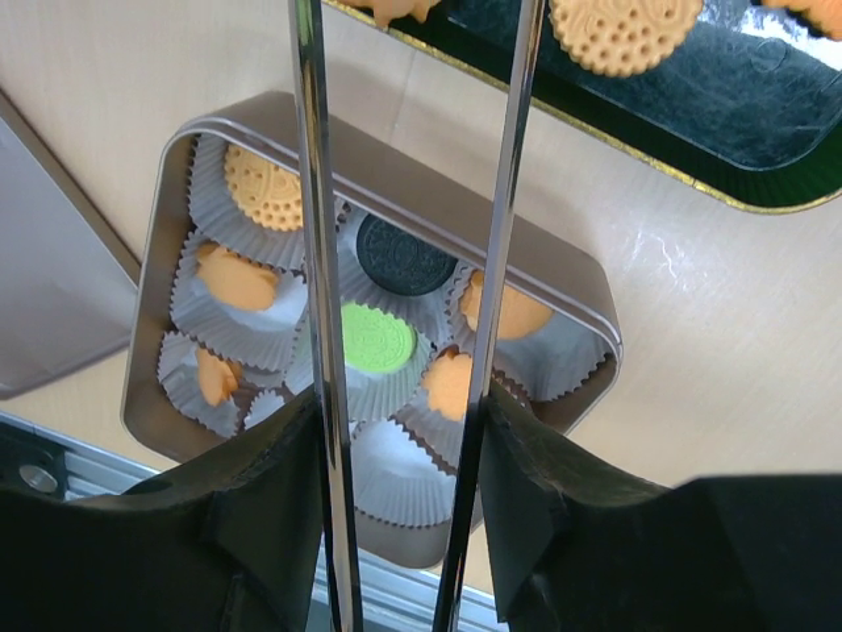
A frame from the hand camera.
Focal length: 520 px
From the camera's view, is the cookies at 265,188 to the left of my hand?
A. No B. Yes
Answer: B
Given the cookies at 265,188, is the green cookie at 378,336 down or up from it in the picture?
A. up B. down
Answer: B
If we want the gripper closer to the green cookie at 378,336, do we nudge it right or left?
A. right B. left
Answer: B
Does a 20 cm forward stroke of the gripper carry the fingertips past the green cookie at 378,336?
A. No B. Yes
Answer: B
